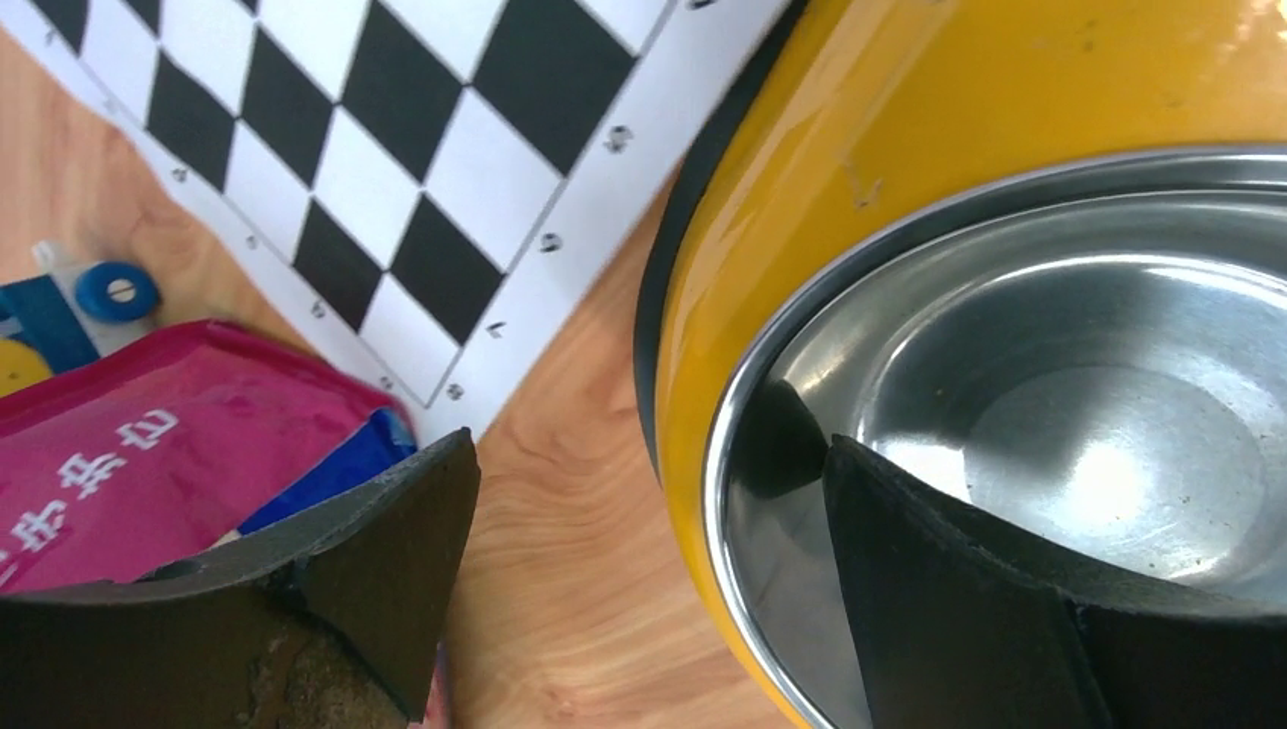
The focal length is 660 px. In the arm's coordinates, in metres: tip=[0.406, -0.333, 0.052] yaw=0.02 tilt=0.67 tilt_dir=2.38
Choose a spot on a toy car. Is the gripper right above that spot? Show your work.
Toy car: at (78, 310)
Going straight down, the gripper lands at: (710, 391)
Offset right in the image ≈ -0.289 m
Offset up in the image ≈ -0.021 m (measured in the arm's xy plane; from this camera angle, the point appears above the landing spot)
Image right, in the arm's axes = (cos(yaw), sin(yaw)) = (cos(0.02), sin(0.02)) = (1.000, 0.020)
Image up, in the arm's axes = (-sin(yaw), cos(yaw)) = (-0.020, 1.000)
Move = offset right × image right + offset up × image up = -0.289 × (1.000, 0.020) + (-0.021) × (-0.020, 1.000) = (-0.289, -0.027) m
Goal = tip + move = (0.406, -0.333) + (-0.289, -0.027) = (0.117, -0.360) m
Distance to move = √((-0.289)² + (-0.027)²) = 0.290 m
Lined up (within 0.02 m)? 0.290 ≥ 0.02, so no
